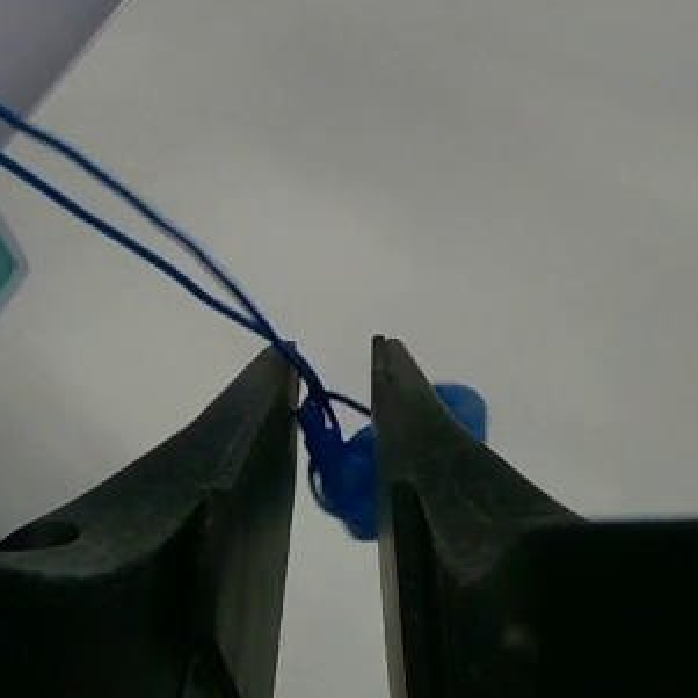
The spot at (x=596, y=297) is 0.0 centimetres above the work surface.
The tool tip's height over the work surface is 21.1 centimetres.
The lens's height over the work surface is 32.6 centimetres.
